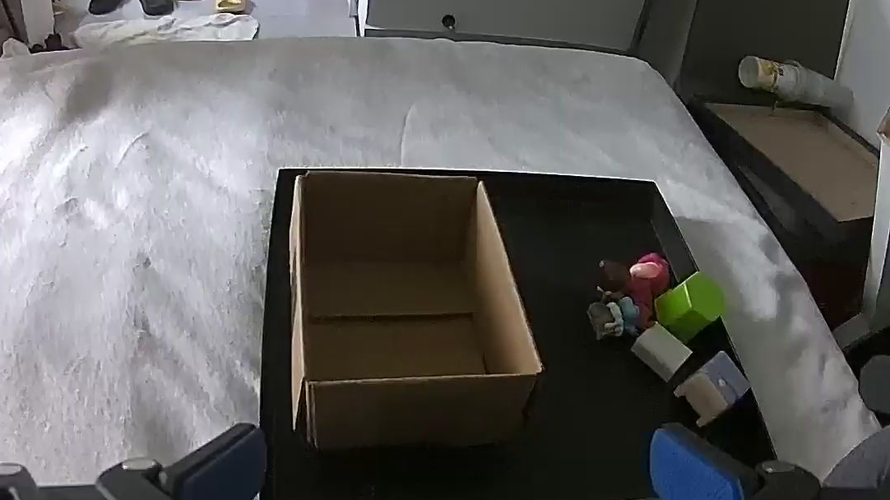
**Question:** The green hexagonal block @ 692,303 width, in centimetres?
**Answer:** 4.7cm.

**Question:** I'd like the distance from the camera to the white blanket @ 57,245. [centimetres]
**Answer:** 51.2cm.

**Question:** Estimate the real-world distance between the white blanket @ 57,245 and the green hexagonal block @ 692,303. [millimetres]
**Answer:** 608mm.

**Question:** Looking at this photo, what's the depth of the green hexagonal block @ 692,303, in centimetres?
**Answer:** 52.1cm.

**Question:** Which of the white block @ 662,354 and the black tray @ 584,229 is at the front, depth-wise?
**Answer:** The white block.

